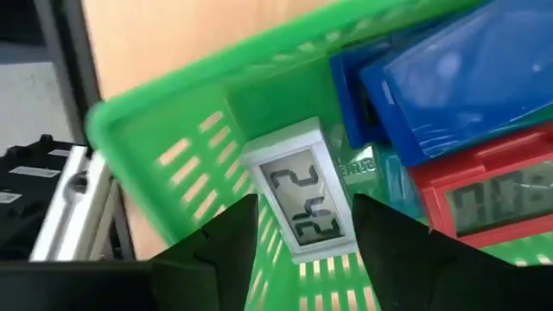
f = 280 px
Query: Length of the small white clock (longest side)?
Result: The actual length of the small white clock is close to 2.3 in.
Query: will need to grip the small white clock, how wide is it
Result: The small white clock has a width of 1.2 in.
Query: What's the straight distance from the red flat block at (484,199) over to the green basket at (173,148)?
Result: As the crow flies, the red flat block at (484,199) to the green basket is 3.9 in.
